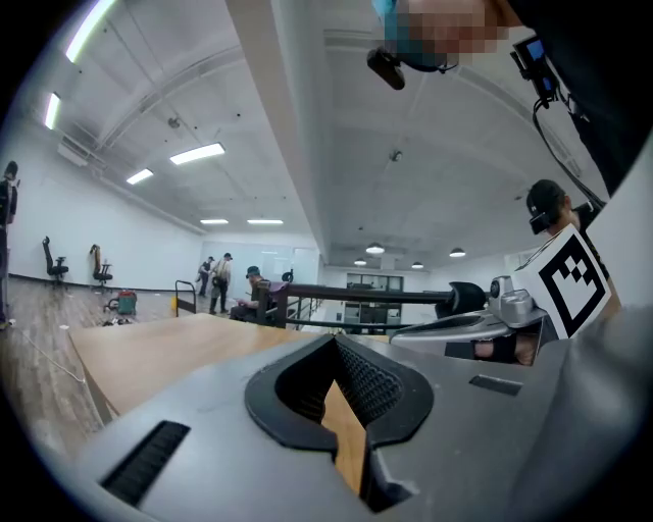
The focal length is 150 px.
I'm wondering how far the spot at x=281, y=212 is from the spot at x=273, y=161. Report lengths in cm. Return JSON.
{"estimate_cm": 238.0}
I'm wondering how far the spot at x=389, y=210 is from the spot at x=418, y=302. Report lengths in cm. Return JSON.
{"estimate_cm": 376.0}
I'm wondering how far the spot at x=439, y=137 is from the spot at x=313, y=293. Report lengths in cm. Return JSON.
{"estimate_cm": 307.4}
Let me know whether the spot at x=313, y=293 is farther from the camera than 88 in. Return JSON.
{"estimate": false}
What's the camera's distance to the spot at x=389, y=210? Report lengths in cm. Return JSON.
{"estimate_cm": 415.1}
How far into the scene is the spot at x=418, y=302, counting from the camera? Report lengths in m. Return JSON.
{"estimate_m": 0.996}
